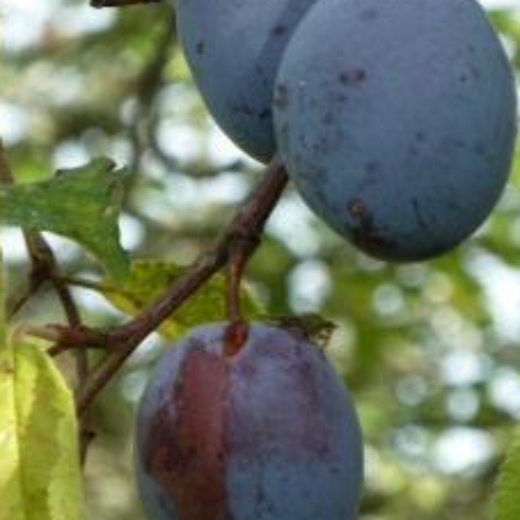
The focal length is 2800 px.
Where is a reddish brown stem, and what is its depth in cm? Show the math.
Pixel: (186, 282)
Edge pixels: (76, 408), (287, 172)
Size in pixels = sqrt((287 - 76)^2 + (408 - 172)^2) = 317 px
True size ≈ 4.7 cm
Distance = focal length * true size / size in pixels = 2800 * 4.7 / 317 = 41.5 cm
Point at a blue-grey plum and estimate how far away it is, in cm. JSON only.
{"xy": [397, 111], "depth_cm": 39.2}
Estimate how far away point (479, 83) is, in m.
0.397
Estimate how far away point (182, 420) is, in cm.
41.9
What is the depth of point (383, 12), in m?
0.393
